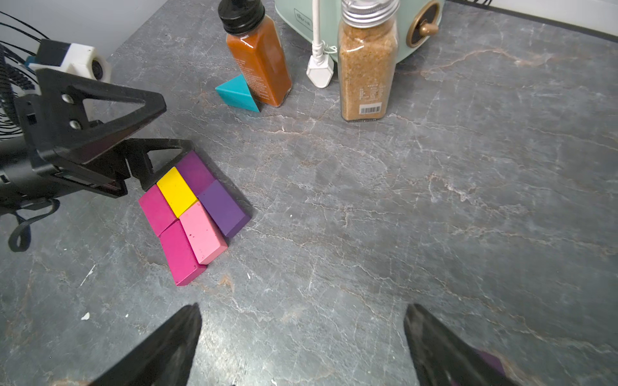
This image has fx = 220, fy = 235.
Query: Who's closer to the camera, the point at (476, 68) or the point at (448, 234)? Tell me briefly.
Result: The point at (448, 234) is closer to the camera.
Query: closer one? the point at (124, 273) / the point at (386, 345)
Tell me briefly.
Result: The point at (386, 345) is nearer.
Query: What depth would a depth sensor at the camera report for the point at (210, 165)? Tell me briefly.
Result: Maybe 280 millimetres.
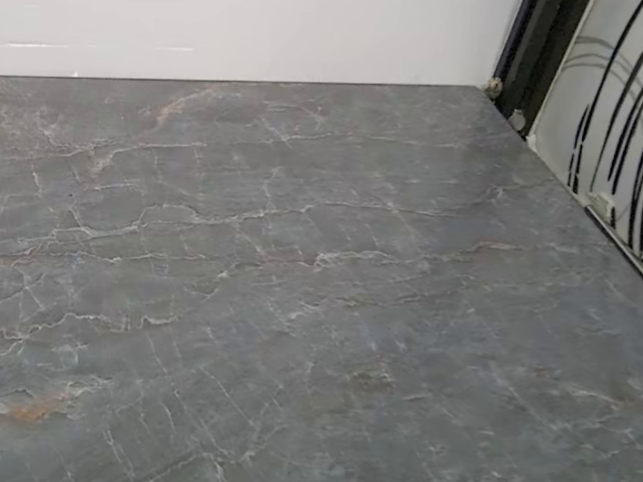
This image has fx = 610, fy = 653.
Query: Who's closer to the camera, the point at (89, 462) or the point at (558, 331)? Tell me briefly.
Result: The point at (89, 462) is closer to the camera.
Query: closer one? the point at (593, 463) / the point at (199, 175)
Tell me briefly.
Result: The point at (593, 463) is nearer.
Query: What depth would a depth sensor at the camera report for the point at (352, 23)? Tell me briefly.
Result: Maybe 495 millimetres.
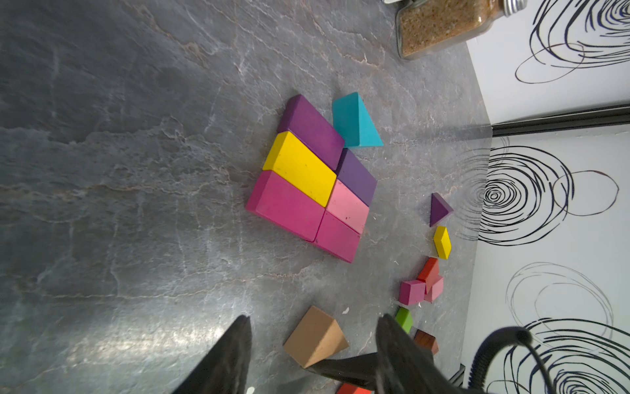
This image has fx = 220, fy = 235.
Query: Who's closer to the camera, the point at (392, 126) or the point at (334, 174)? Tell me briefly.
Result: The point at (334, 174) is closer to the camera.
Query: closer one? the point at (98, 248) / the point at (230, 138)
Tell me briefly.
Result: The point at (98, 248) is nearer.
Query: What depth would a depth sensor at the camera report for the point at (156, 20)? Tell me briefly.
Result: Maybe 113 millimetres.
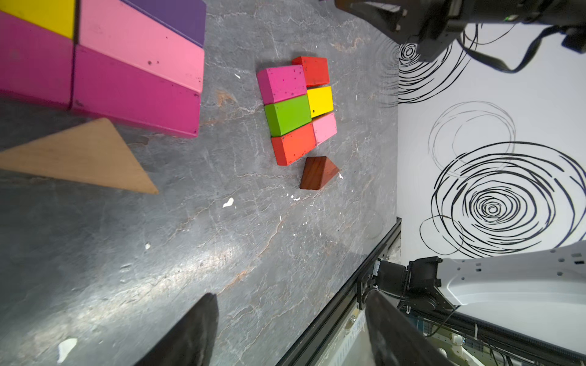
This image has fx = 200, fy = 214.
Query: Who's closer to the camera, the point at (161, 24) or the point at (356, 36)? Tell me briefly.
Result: The point at (161, 24) is closer to the camera.
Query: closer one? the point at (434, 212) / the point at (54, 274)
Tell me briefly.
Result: The point at (54, 274) is nearer.
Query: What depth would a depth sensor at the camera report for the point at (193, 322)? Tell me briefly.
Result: Maybe 74 millimetres.
